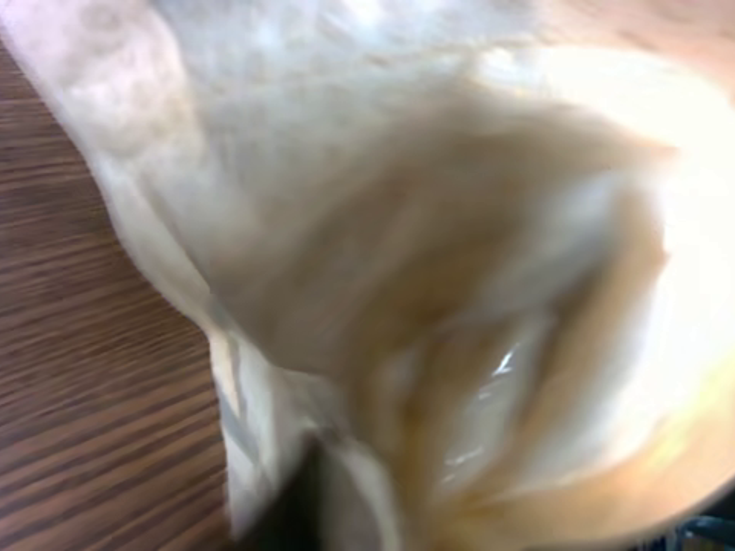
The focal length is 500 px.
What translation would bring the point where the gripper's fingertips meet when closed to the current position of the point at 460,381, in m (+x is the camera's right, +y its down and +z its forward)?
(0.024, 0.001, 0.064)

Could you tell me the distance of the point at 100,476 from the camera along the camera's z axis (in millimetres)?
133

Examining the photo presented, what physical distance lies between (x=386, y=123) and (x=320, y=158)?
0.079 feet

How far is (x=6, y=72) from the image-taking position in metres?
0.117

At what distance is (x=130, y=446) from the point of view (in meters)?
0.137

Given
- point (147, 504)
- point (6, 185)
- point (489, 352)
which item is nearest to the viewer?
point (6, 185)

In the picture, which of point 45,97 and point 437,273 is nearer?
point 45,97

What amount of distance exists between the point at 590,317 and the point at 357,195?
0.097 meters

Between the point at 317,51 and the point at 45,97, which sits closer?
the point at 45,97

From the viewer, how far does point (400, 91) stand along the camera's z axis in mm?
155

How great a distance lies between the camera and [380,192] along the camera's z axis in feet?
0.508

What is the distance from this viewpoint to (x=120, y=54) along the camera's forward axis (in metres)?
0.126

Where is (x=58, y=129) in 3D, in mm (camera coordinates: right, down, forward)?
(-73, -35, 123)

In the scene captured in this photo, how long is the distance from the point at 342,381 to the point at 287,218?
5.1 centimetres

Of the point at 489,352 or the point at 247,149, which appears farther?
the point at 489,352

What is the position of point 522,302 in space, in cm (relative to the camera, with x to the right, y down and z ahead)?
(5.4, 0.9, 16.9)

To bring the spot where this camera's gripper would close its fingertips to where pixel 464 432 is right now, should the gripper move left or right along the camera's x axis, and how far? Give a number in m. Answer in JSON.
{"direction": "right", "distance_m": 0.025}

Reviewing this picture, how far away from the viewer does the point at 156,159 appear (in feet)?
0.439

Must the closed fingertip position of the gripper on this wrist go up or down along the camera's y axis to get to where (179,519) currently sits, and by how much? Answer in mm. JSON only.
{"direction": "down", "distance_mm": 37}

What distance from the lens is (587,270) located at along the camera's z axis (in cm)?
17.7

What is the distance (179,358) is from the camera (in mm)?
145

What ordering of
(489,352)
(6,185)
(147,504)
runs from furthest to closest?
(489,352), (147,504), (6,185)

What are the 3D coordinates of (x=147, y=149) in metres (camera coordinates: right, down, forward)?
(-0.056, -0.033, 0.133)

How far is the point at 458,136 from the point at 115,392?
0.126m

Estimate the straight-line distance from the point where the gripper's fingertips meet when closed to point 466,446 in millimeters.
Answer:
70

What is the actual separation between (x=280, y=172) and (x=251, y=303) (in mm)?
39
